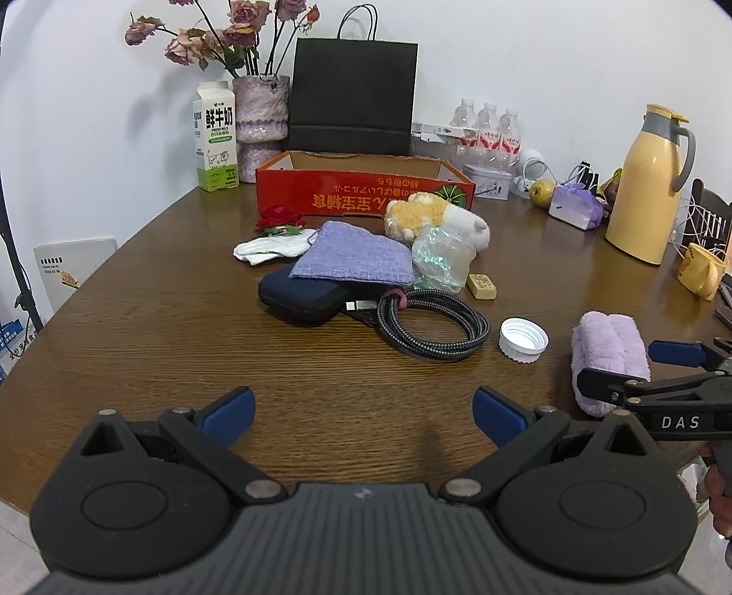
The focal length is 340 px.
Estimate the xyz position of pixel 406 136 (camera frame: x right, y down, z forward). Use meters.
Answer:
(0.090, -0.352, 0.647)

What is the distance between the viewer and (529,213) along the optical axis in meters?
0.64

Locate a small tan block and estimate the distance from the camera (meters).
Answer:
(481, 285), 0.317 meters

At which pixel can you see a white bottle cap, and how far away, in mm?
[523,340], 247 mm

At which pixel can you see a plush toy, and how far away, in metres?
[434,215], 0.405 metres

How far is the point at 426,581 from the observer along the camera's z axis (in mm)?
36

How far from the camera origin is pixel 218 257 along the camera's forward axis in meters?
0.37

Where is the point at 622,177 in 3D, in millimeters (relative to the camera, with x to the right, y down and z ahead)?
(513, -253, 495)

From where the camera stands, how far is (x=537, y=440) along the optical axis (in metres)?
0.08

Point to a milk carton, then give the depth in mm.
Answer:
(214, 137), 573 mm

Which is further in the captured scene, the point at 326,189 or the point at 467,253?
the point at 326,189

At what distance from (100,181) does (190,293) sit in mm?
792

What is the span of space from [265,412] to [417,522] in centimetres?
16.3

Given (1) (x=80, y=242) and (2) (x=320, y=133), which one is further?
(1) (x=80, y=242)

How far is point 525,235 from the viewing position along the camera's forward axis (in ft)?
1.69

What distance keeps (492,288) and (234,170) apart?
57.6 cm

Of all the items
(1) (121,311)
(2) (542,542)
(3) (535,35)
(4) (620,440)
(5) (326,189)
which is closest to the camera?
(2) (542,542)

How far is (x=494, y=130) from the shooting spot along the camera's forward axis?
0.73m

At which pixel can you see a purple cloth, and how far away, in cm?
(349,251), 30.3 cm

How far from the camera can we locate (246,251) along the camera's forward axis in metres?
0.35

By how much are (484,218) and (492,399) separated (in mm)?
514

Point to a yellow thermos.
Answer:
(649,183)

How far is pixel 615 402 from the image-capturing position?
153 millimetres
